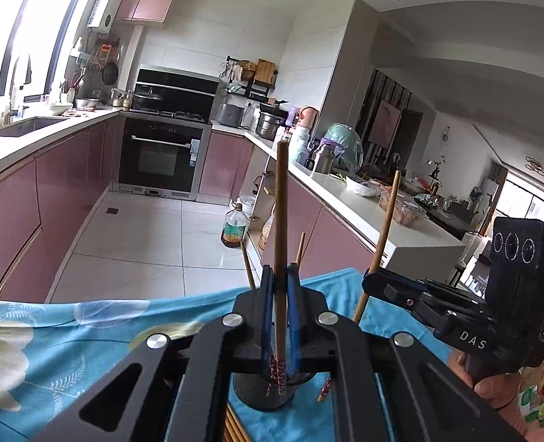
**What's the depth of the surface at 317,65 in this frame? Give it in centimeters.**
Around 175.2 centimeters.

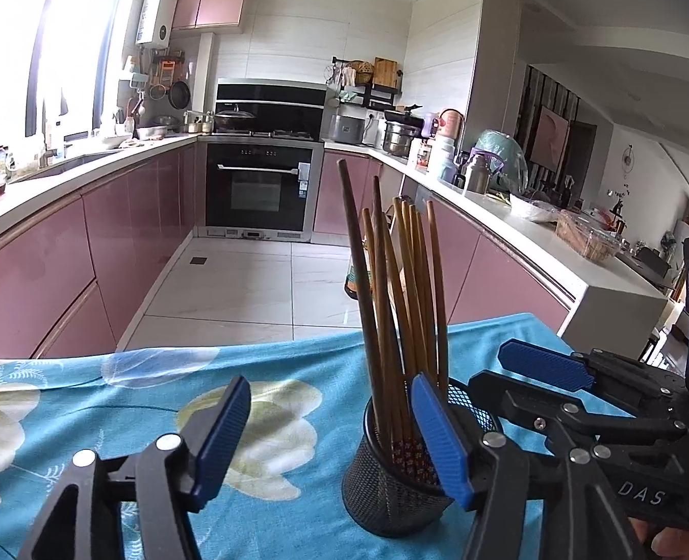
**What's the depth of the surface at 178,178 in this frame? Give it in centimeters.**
Around 170.3 centimeters.

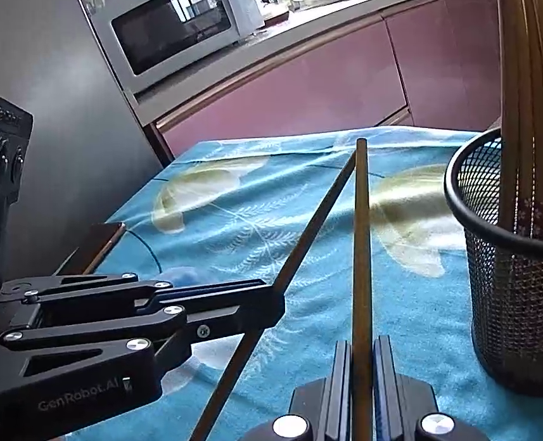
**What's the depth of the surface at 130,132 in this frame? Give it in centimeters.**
Around 66.4 centimeters.

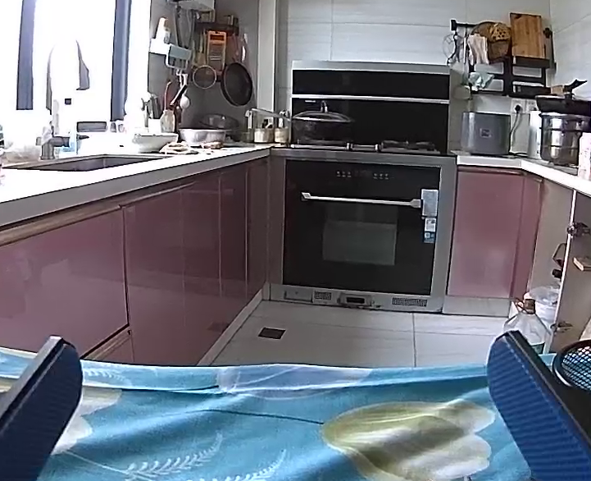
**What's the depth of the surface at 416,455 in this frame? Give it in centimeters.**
Around 32.6 centimeters.

